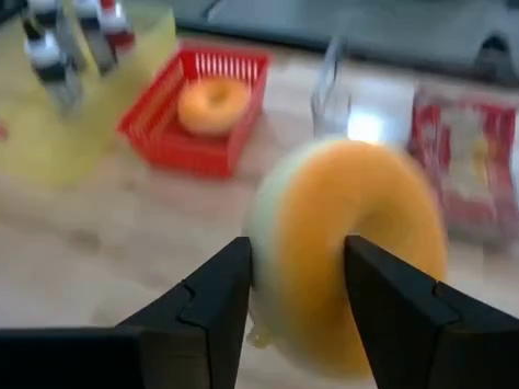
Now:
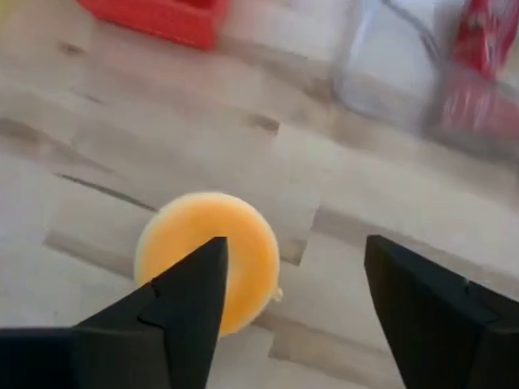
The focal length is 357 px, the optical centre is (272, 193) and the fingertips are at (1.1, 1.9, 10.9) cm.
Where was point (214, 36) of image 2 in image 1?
[230, 169]
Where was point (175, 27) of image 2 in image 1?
[203, 165]
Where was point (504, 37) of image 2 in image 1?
[442, 156]
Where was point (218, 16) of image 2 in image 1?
[233, 155]
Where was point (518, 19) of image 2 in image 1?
[449, 143]
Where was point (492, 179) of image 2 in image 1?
[463, 257]
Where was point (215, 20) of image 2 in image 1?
[229, 159]
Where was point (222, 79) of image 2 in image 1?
[236, 197]
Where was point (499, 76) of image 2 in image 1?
[444, 182]
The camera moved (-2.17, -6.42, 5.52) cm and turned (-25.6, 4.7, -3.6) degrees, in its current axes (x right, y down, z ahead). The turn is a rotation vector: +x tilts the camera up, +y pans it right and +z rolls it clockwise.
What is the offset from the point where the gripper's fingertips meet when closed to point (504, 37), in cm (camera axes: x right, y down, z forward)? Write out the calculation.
Same point in image 1: (442, 156)
Lens distortion: small
With the camera's turn undone = (442, 156) rotated by (25.6, -4.7, 3.6) degrees = (437, -8)
Parallax in x = 437 - 504 = -67 px
Pixels from centre = 437 - 272 = 165 px
Depth = (focal length * move right - pixels from centre * move ahead) / parallax = (357 * (-2.17) - 165 * 5.52) / (-67) = (-774.69 - 910.8) / (-67) = -1685.49 / (-67) = 25.2 cm
Right of the camera: about 16.7 cm
Down from the camera: about -11.2 cm
Offset = (right, down, depth) - fingertips = (16.7, -11.2, 25.2) - (1.1, 1.9, 10.9) = (15.6, -13.1, 14.3) cm
Would the fingertips close on that exact spot? no
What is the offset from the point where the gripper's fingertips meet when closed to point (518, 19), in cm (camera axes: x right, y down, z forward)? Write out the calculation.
Same point in image 1: (449, 143)
Lens distortion: small
With the camera's turn undone = (449, 143) rotated by (25.6, -4.7, 3.6) degrees = (449, -24)
Parallax in x = 449 - 518 = -69 px
Pixels from centre = 449 - 272 = 177 px
Depth = (focal length * move right - pixels from centre * move ahead) / parallax = (357 * (-2.17) - 177 * 5.52) / (-69) = (-774.69 - 977.04) / (-69) = -1751.73 / (-69) = 25.4 cm
Right of the camera: about 17.8 cm
Down from the camera: about -12.6 cm
Offset = (right, down, depth) - fingertips = (17.8, -12.6, 25.4) - (1.1, 1.9, 10.9) = (16.7, -14.5, 14.5) cm
Would the fingertips close on that exact spot? no
